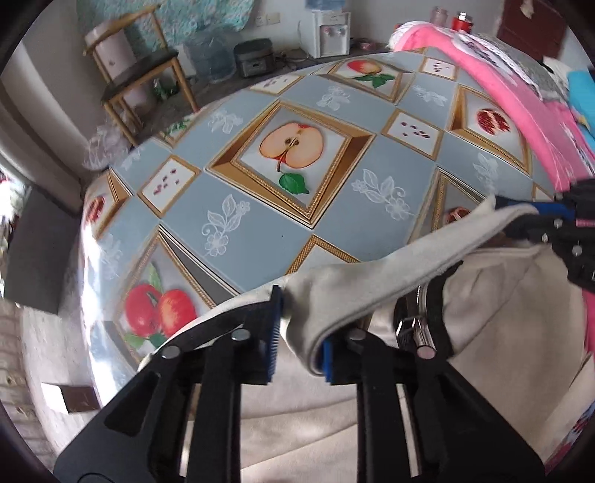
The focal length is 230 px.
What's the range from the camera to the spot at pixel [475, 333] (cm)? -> The depth is 12.7 centimetres.
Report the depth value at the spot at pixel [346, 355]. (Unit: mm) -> Roughly 76 millimetres.
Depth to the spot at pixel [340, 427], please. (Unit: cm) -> Approximately 10.9 centimetres.
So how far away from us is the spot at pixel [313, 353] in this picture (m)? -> Somewhere near 0.090 metres.
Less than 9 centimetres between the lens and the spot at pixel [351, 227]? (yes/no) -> no
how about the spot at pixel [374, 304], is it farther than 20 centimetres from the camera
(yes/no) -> no
